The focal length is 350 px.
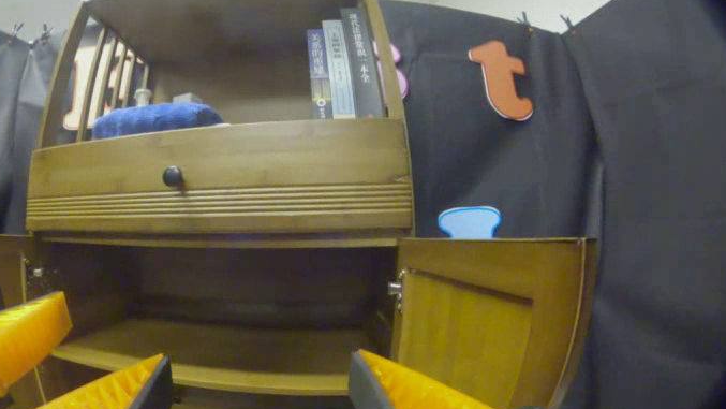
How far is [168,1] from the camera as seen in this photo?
51.4 centimetres

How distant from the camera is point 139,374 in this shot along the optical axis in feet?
0.323

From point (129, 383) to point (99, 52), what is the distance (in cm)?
76.6

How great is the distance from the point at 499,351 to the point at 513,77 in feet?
3.225

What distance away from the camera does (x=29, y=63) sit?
624 millimetres

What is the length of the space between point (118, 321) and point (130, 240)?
0.377 m

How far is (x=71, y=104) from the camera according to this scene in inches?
24.86

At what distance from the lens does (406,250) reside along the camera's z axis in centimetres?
37.4

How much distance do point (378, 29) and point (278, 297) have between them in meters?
0.615

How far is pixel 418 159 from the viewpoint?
84.9cm

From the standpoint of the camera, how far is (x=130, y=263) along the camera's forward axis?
623mm

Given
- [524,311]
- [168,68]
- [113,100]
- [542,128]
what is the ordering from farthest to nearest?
[542,128], [168,68], [113,100], [524,311]

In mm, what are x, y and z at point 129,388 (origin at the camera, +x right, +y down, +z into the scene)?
(-79, 78, 86)

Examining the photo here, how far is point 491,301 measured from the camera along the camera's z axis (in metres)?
0.211

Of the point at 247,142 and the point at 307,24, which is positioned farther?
the point at 307,24

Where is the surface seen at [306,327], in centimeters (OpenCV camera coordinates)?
(-10.8, 29.6, 67.5)

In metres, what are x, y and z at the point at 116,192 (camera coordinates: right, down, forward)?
(-0.302, -0.020, 0.344)

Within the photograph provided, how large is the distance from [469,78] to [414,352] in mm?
851

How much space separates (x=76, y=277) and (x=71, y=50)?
50.4 cm

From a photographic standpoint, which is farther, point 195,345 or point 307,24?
point 307,24

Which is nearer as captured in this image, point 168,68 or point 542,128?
point 168,68

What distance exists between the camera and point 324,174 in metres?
0.380

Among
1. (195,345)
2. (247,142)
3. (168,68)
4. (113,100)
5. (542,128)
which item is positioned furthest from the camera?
(542,128)
